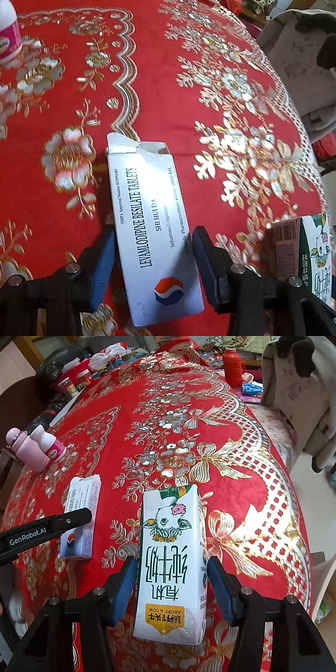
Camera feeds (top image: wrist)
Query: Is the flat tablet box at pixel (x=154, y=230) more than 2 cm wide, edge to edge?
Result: yes
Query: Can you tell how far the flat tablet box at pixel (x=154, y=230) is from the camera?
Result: 11.6 cm
